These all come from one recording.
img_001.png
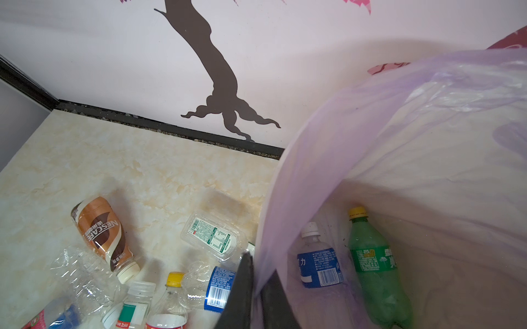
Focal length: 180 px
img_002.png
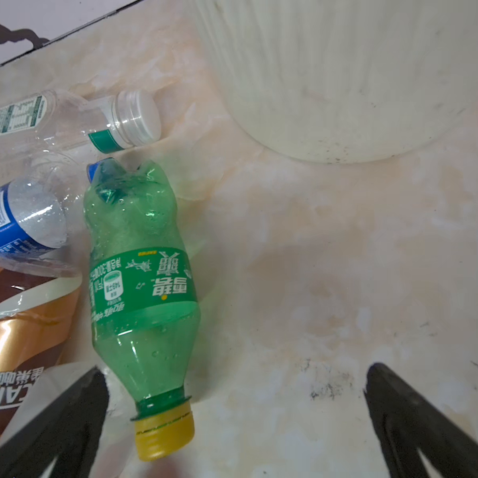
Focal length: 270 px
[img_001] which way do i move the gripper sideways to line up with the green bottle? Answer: right
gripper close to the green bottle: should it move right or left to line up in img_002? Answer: left
